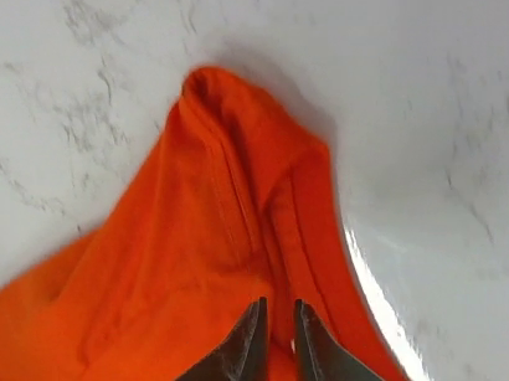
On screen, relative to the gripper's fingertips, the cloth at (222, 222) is higher.
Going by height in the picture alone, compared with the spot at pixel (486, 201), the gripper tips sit lower.
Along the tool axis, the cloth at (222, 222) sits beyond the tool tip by 53 millimetres.
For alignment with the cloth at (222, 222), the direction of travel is left.
